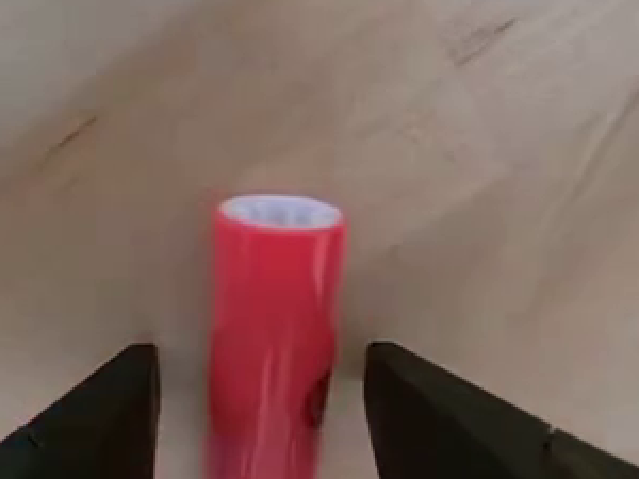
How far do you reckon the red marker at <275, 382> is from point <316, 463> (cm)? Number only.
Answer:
1.9
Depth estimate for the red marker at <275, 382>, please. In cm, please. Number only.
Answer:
9.6
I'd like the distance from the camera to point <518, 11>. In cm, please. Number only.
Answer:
10.1
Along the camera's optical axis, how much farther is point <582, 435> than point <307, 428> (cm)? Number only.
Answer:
2.7
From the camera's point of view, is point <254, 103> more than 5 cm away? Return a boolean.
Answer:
True
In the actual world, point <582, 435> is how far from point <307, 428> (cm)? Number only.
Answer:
5.5
